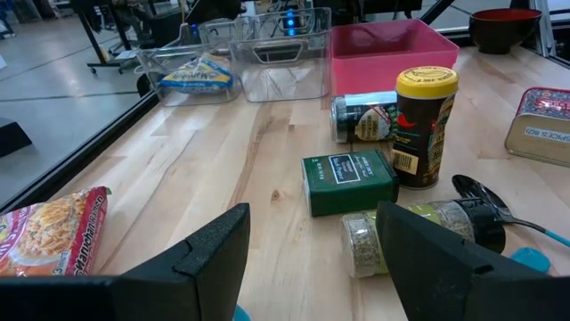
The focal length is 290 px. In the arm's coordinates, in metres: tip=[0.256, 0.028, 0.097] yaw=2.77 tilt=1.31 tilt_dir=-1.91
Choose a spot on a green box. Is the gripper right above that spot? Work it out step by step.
Green box: at (349, 181)
Going straight down, the gripper lands: below the picture
Gap right in the picture ≈ 0.035 m
Gap up in the picture ≈ 0.123 m
Picture right, in the arm's axes = (cos(yaw), sin(yaw)) = (cos(2.77), sin(2.77)) = (-0.932, 0.363)
Picture up, in the arm's axes = (-sin(yaw), cos(yaw)) = (-0.363, -0.932)
Move = gap right * picture right + gap up * picture up = 0.035 * (-0.932, 0.363) + 0.123 * (-0.363, -0.932) = (-0.077, -0.102) m
Target = tip + move = (0.256, 0.028) + (-0.077, -0.102) = (0.179, -0.074) m
Length of the move = sqrt((-0.077)^2 + (-0.102)^2) = 0.128 m
Lined up (within 0.02 m)? 0.128 >= 0.02, so no
